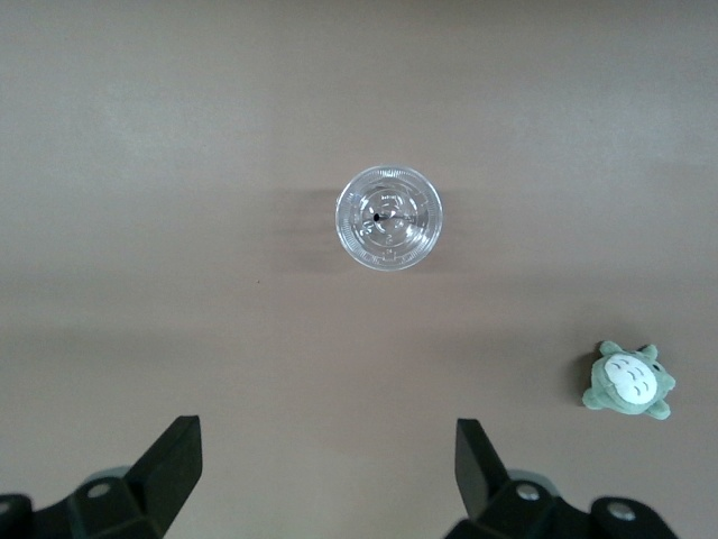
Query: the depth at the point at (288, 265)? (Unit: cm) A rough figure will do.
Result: roughly 56 centimeters
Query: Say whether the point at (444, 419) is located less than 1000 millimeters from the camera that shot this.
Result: yes
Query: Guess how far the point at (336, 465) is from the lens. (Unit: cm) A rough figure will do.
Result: roughly 62 centimeters
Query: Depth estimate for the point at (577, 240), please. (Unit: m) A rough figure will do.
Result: roughly 0.55 meters
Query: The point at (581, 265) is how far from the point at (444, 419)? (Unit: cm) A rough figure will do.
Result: roughly 28 centimeters
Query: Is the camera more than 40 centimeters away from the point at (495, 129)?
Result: yes
